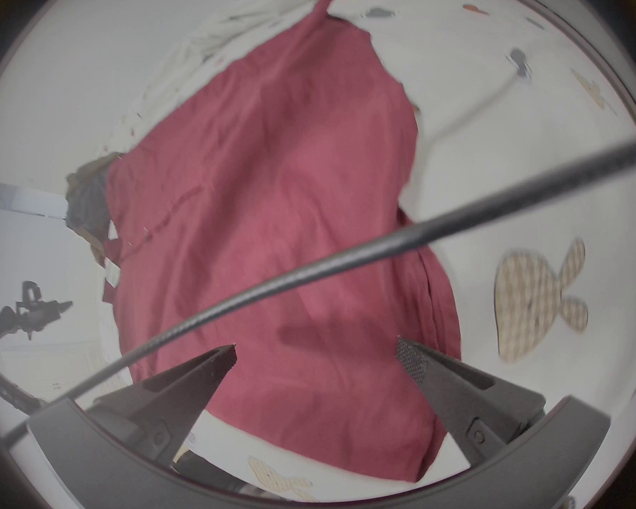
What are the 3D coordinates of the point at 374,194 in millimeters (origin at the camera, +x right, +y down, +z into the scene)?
(27, -29, 83)

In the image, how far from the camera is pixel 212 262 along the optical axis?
5.08 inches

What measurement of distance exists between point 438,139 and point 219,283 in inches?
6.71

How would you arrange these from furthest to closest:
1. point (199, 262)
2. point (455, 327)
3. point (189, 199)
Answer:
point (189, 199)
point (199, 262)
point (455, 327)

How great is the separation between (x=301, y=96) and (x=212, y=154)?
4.15 inches

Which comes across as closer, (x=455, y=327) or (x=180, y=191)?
(x=455, y=327)

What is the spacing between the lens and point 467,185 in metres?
0.08

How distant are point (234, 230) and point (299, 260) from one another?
60 millimetres

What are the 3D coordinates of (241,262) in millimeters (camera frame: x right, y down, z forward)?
(-51, 5, 116)

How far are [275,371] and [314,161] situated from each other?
13.2cm

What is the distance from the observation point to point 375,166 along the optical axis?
0.08m

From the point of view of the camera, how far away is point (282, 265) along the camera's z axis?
10.2cm

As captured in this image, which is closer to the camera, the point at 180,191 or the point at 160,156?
the point at 180,191

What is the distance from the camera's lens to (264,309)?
10.7 cm

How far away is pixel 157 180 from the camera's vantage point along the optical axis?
8.78 inches

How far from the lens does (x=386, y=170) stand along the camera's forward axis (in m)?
0.08

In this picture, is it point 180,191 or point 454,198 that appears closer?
point 454,198

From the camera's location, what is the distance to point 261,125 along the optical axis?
12.5cm

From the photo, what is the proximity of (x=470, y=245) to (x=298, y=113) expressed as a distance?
0.14 meters

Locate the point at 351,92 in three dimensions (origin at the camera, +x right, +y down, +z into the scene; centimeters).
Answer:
(2.3, -11.0, 9.8)

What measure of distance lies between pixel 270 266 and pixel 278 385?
7.8cm

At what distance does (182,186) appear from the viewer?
0.581 feet

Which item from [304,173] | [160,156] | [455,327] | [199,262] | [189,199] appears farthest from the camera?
[160,156]
